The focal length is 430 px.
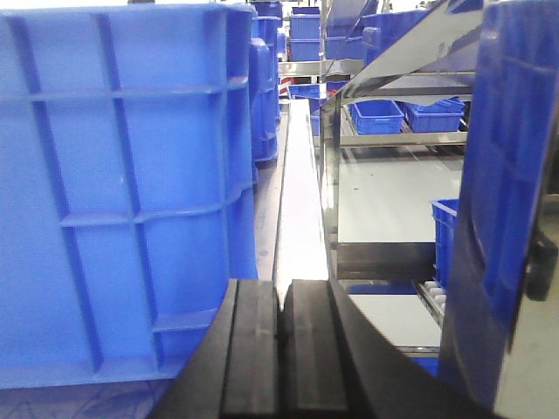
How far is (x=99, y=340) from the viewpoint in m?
0.204

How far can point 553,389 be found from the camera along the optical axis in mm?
172

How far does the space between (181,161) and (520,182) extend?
0.128 metres

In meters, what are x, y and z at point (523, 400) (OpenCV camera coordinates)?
(0.098, 0.083, 0.175)

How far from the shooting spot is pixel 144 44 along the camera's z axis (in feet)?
0.527

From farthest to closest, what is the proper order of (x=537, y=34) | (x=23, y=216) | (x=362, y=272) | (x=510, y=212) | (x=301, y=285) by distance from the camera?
(x=362, y=272)
(x=23, y=216)
(x=510, y=212)
(x=537, y=34)
(x=301, y=285)

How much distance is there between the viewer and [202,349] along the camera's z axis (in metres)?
0.085

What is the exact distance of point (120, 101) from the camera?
16.7cm

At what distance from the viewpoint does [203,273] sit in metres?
0.203

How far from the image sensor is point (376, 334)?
87 millimetres

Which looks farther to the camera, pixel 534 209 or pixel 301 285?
pixel 534 209

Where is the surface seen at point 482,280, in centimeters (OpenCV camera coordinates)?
(8.4, 3.6, 18.0)

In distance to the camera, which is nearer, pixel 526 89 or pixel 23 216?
pixel 526 89

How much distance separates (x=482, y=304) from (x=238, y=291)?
12.4 centimetres

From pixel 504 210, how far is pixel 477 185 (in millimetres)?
35

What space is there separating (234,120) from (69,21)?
7.6 centimetres

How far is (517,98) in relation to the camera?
0.503ft

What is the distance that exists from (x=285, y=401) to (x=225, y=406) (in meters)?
0.011

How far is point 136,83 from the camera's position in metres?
0.167

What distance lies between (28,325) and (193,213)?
3.96 inches

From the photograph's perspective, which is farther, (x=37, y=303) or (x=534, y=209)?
(x=37, y=303)

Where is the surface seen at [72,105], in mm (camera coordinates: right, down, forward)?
(-78, -34, 165)

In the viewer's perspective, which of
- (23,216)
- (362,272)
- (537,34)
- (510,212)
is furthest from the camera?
(362,272)
